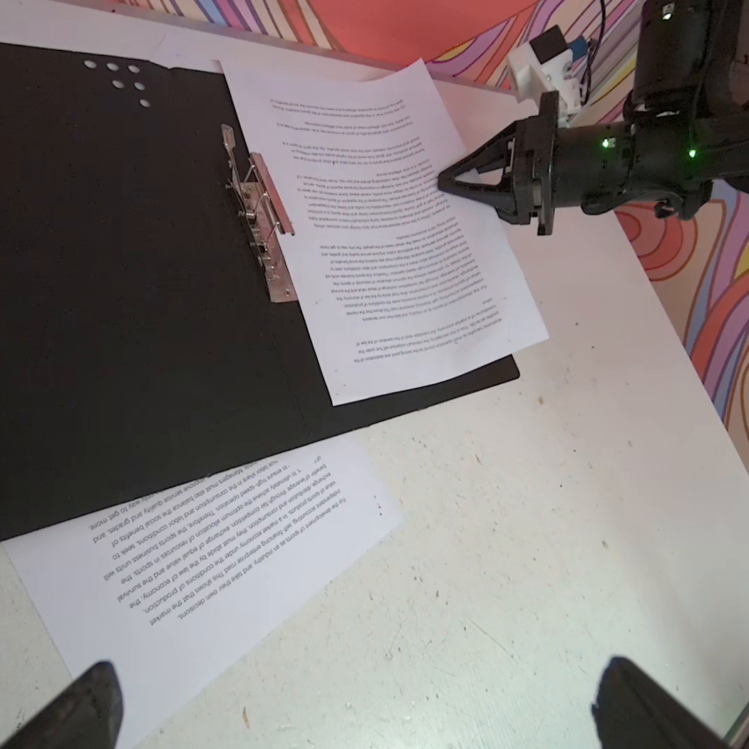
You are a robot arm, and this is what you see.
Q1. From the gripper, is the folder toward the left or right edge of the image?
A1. left

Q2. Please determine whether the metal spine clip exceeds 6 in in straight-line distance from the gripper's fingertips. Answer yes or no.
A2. yes

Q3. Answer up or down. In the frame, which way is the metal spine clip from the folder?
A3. up

